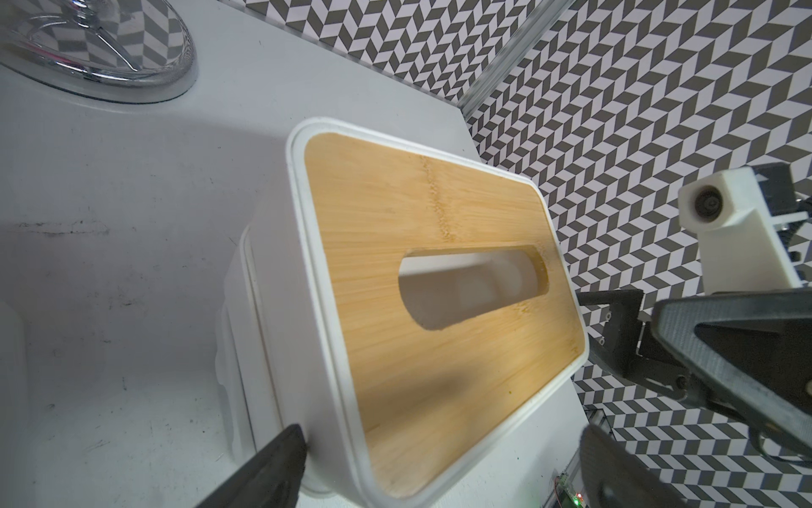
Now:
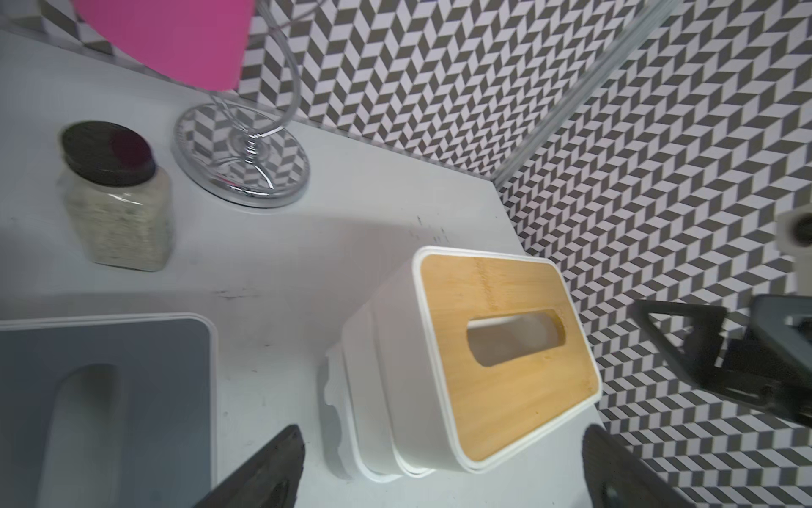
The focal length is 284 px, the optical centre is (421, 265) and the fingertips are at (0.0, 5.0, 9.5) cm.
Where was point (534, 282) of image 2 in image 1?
[509, 207]
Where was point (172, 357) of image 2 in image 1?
out of view
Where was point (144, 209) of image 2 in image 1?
out of view
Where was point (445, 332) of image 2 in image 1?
[360, 272]
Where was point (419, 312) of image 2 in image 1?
[298, 235]
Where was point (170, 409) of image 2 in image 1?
out of view
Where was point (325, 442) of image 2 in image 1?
[227, 429]
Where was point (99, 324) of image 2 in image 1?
out of view
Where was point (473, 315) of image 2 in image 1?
[414, 246]
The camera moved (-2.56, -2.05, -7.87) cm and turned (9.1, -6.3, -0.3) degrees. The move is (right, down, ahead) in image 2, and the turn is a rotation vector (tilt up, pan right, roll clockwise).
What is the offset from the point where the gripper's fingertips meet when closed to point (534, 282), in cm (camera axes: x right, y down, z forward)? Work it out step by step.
In image 1: (509, 207)
Lens distortion: small, but non-square pixels can throw off triangulation
Depth by eye ≈ 25.7 cm
Right of the camera ≈ 10.1 cm
Down from the camera ≈ 1.4 cm
Offset = (right, down, depth) − fingertips = (10.1, 1.4, 25.7) − (0.0, 5.0, 9.5) = (10.1, -3.6, 16.2) cm
Between the fingers? no
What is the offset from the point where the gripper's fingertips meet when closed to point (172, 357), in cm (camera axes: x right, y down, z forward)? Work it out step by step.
In image 1: out of view, so can't triangulate
Depth by eye ≈ 20.6 cm
Right of the camera ≈ -18.2 cm
Down from the camera ≈ 6.2 cm
Offset = (right, down, depth) − fingertips = (-18.2, 6.2, 20.6) − (0.0, 5.0, 9.5) = (-18.2, 1.2, 11.1) cm
Between the fingers? no
